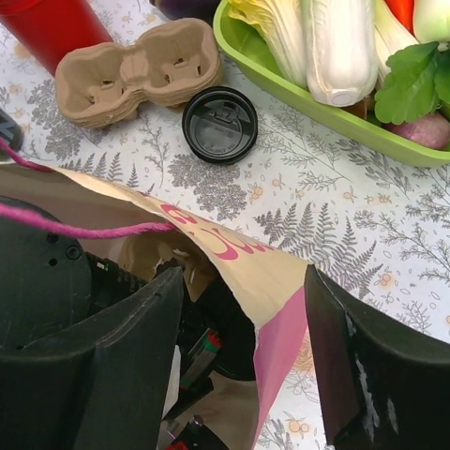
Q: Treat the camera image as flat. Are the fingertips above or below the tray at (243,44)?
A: below
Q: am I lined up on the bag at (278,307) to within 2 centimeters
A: no
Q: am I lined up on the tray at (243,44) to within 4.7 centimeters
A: no
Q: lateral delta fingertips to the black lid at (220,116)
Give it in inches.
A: left 1.3 inches
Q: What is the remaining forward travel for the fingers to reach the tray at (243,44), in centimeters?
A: 43.5 centimeters
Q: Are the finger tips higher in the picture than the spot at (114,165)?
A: no
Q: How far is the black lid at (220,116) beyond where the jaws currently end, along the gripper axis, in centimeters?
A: 32.2 centimeters
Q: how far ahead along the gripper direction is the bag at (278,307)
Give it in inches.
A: 0.2 inches
